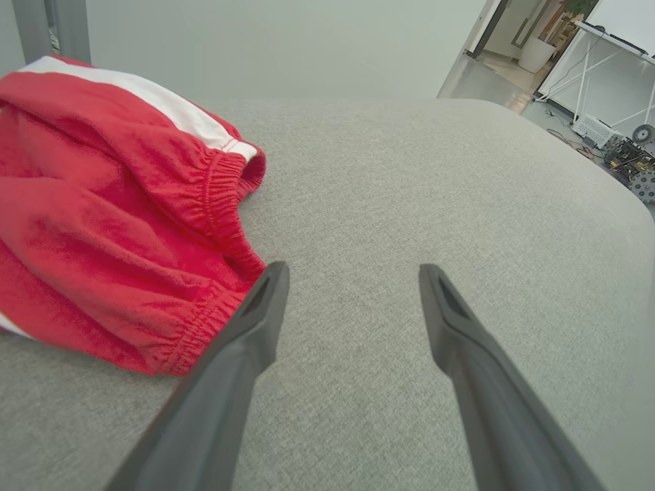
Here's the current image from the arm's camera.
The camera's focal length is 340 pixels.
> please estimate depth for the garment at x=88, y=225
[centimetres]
13.3 cm
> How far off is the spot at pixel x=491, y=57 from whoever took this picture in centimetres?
415.2 cm
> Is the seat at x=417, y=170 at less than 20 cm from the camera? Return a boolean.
false
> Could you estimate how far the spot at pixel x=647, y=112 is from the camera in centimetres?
250.2 cm
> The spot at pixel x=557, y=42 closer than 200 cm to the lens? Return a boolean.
false
